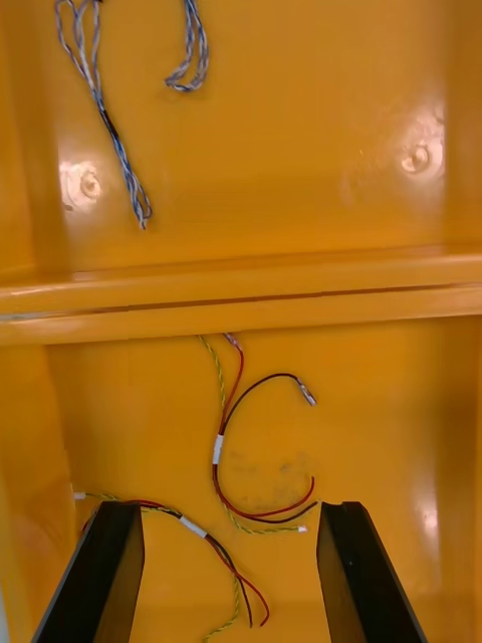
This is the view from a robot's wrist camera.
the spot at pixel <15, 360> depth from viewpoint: 24.6 centimeters
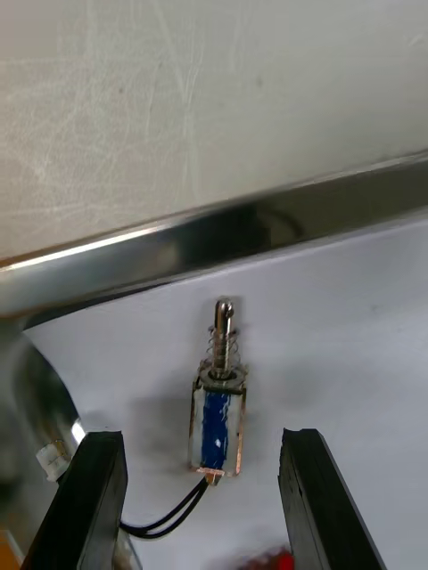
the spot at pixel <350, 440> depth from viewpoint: 12.0 centimeters
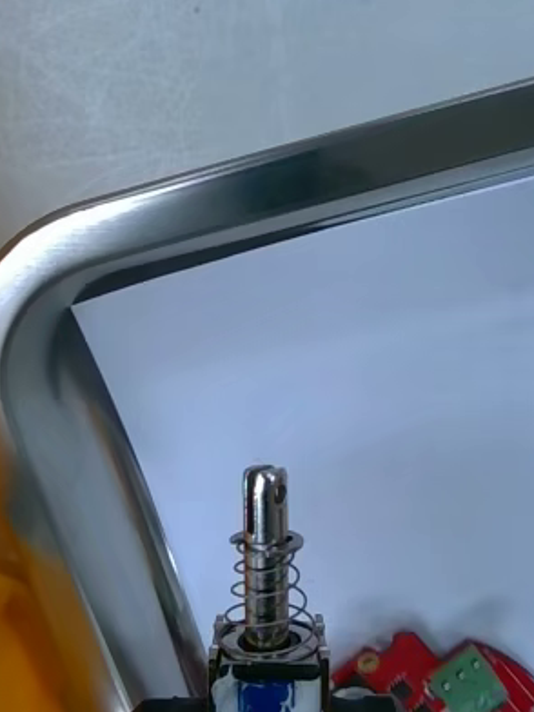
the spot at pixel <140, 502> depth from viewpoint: 18.1 centimeters
